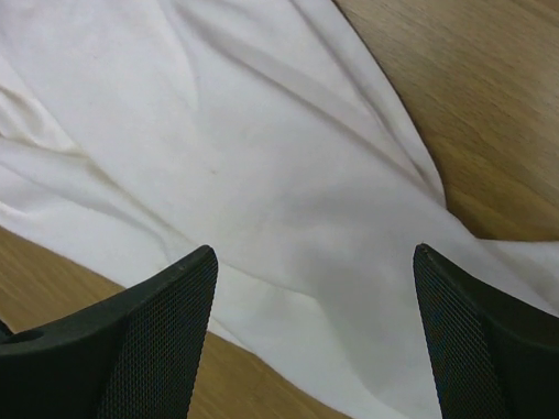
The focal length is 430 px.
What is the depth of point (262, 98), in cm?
21.1
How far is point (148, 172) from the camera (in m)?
0.22
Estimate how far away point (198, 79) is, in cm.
21.7
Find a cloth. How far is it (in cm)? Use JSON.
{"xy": [178, 96], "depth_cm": 21.9}
